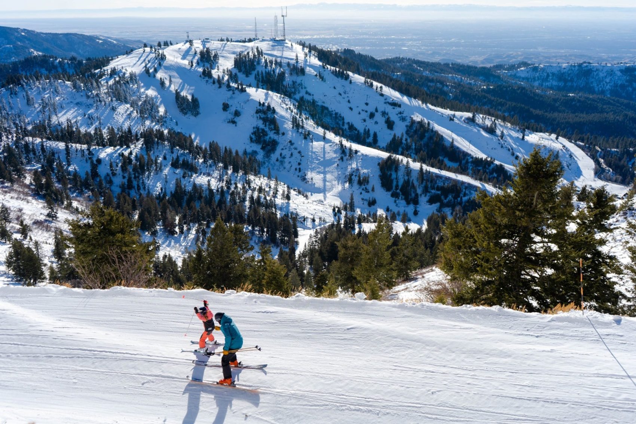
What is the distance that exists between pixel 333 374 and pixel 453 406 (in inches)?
116

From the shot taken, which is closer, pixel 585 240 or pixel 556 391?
pixel 556 391

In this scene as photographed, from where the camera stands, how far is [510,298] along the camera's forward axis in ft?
46.4

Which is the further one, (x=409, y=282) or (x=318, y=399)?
(x=409, y=282)

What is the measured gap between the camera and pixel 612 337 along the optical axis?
32.4ft

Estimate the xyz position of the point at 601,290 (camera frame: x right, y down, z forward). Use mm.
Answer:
(13788, 3817, 16109)

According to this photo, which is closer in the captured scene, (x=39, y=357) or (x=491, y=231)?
(x=39, y=357)

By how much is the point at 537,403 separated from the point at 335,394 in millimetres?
4762

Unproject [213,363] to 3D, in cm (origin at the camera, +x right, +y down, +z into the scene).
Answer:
(-292, 425, 927)

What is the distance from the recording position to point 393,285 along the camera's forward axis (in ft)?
110

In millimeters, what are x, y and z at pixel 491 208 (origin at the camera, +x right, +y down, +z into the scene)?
(8093, -157, 15508)

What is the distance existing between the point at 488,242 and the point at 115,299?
15.9 m

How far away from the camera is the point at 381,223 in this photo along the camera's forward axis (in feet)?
101

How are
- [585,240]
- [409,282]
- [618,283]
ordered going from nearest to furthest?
[585,240], [618,283], [409,282]

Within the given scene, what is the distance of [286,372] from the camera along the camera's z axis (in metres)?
8.96

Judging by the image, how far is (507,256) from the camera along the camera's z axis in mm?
15070

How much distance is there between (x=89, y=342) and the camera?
1002cm

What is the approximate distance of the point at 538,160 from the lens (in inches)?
548

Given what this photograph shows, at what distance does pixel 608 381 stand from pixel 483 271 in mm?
6957

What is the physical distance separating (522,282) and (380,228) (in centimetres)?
1643

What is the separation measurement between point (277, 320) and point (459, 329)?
5961 mm

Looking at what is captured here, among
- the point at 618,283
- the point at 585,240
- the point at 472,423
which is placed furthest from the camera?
the point at 618,283

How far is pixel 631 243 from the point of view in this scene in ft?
93.4
